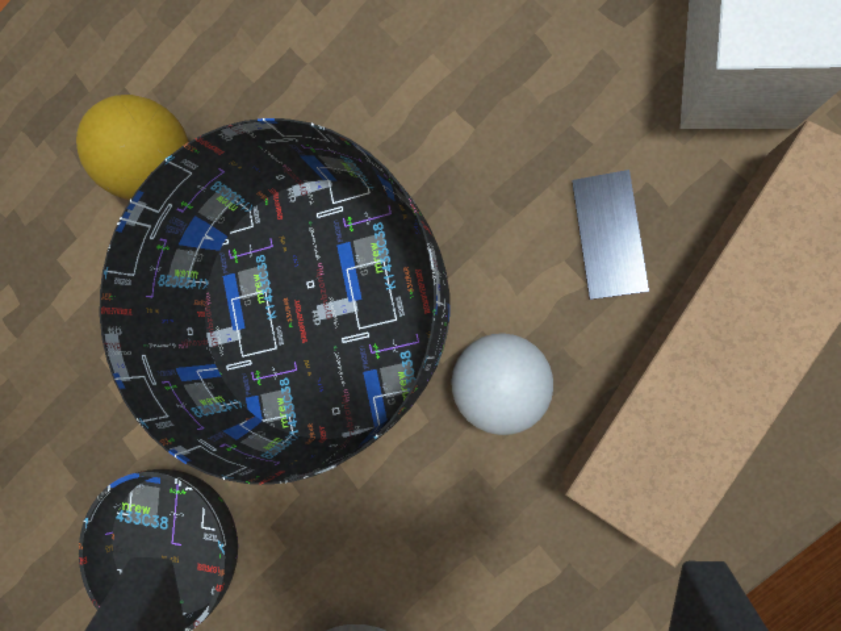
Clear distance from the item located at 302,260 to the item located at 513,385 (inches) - 0.4 inches
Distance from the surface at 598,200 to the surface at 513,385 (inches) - 5.0 inches
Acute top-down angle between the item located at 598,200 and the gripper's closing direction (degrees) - 82°
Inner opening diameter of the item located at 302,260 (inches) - 7.3 inches
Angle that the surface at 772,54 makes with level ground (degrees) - 0°
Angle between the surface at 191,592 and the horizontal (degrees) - 0°
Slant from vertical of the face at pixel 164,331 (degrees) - 6°
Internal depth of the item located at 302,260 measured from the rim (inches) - 3.4 inches
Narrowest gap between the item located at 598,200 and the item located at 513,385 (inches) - 1.8 inches
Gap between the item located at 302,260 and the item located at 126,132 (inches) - 1.3 inches
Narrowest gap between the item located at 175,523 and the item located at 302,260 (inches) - 1.9 inches
